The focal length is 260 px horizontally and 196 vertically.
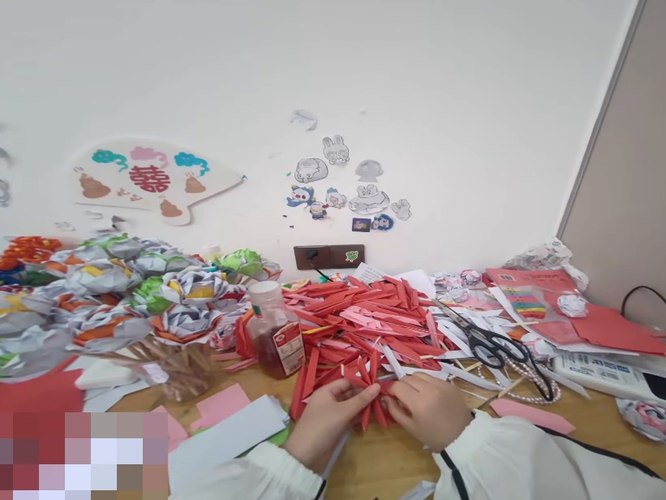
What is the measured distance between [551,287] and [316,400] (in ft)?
1.941

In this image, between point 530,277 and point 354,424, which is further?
point 530,277

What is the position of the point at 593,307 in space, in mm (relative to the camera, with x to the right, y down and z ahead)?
(558, 166, 451)

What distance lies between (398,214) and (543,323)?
1.392 ft

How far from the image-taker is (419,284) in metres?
0.573

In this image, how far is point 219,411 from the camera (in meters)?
0.396

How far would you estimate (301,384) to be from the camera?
40.4 cm

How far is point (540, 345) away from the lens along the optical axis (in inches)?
14.21

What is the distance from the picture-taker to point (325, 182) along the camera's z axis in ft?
1.904

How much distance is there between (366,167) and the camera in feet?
1.809

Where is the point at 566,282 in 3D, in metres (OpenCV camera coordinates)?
(0.584, 0.109, 0.539)

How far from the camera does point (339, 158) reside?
55.0 cm

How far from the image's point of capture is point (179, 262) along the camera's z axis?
35.1cm

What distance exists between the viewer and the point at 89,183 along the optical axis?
0.615 m

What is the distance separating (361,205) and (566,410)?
1.883ft

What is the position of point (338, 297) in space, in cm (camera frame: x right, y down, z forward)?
(1.7, 13.2, 55.8)

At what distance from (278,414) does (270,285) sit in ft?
0.703

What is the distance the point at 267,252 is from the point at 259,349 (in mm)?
322

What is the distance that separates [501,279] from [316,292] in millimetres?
437

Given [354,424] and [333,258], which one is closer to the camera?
[354,424]
